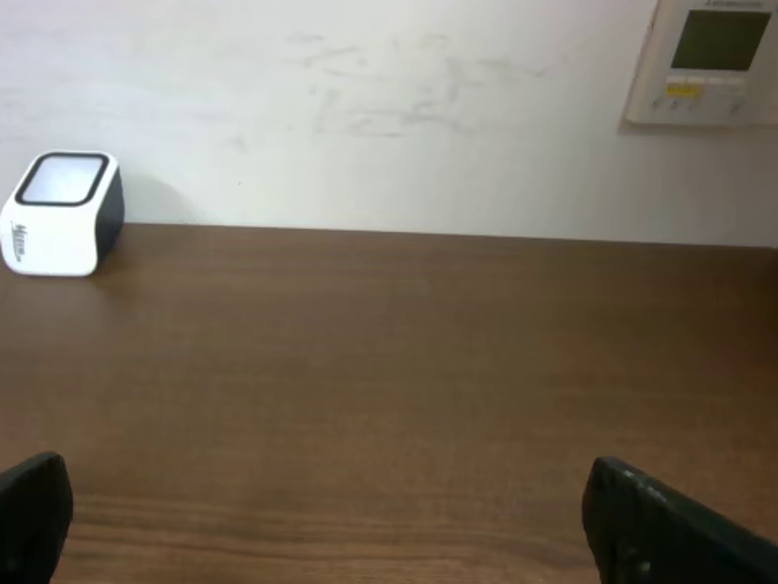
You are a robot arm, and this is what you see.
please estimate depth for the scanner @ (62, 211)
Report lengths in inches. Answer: 19.2
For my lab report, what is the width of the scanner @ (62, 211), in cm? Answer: 11.8
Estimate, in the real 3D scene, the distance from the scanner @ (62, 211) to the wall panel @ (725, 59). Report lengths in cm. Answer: 68.6
